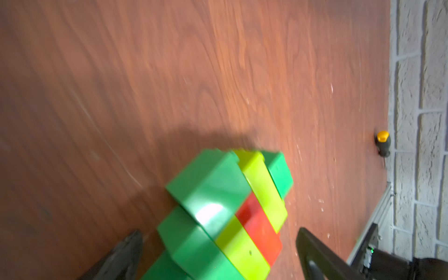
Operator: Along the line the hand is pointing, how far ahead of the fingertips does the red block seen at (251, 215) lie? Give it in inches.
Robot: 0.4 inches.
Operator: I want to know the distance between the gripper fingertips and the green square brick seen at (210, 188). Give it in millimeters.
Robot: 30 millimeters.
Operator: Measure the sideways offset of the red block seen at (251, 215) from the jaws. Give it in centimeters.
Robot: Right by 1.9 centimeters.
